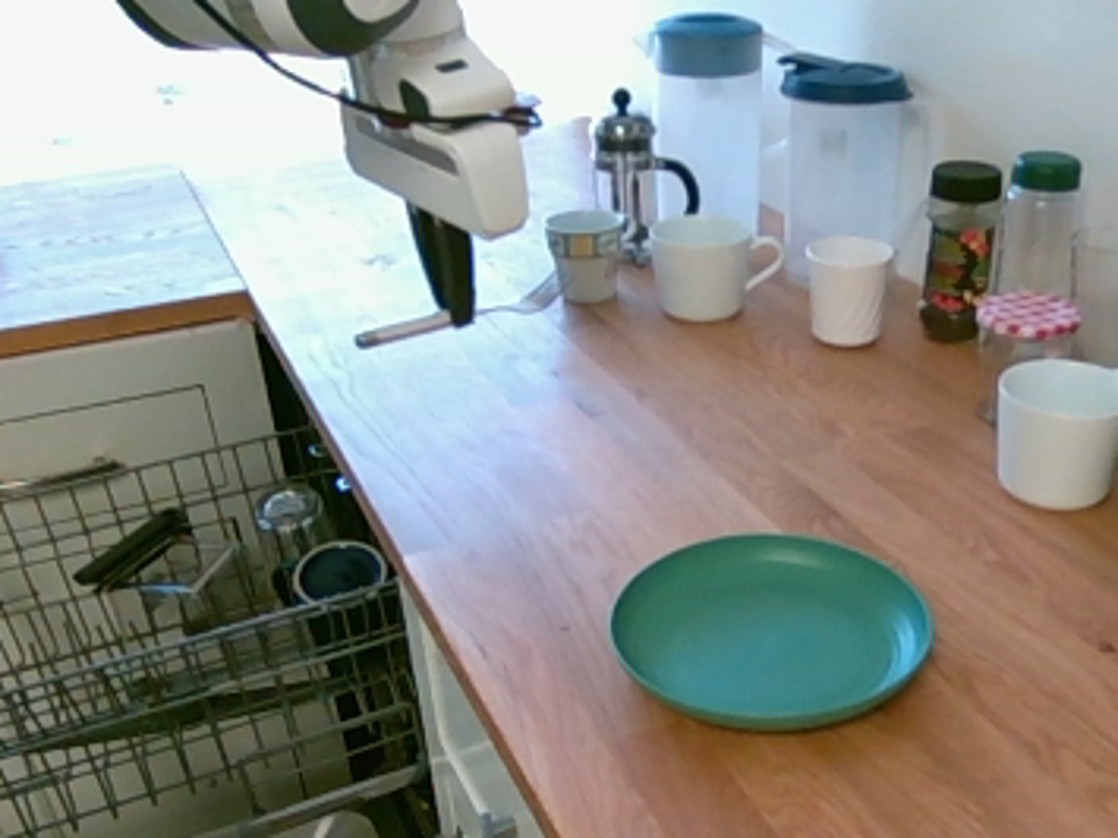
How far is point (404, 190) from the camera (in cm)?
90.2
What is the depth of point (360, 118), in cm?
90.9
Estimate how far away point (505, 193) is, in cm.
83.0
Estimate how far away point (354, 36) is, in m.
0.726
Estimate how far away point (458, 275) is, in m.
0.928
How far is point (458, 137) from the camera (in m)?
0.804
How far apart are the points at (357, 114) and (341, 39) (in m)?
0.193
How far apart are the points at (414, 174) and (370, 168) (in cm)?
7.1
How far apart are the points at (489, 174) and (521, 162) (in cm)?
2.6
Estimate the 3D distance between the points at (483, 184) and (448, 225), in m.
0.086
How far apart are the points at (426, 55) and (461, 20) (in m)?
0.039
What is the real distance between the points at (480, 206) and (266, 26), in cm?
16.6
